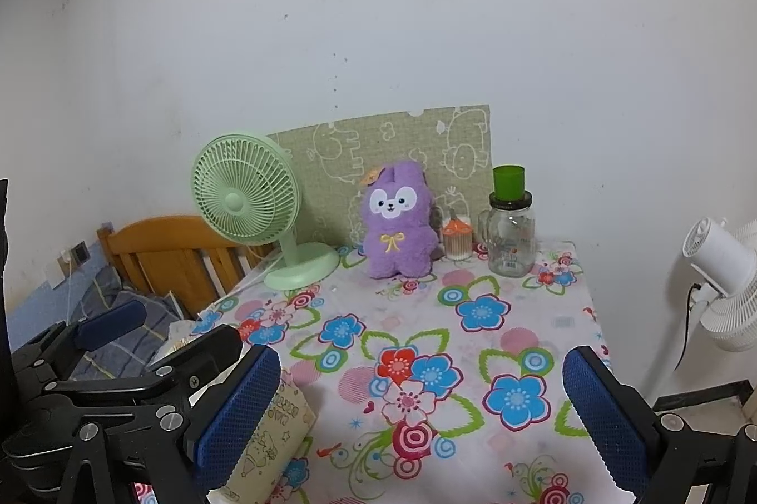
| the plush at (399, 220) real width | 13cm |
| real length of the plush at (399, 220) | 23cm |
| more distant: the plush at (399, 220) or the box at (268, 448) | the plush |
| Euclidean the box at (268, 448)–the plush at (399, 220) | 44cm |
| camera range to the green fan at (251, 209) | 53cm |
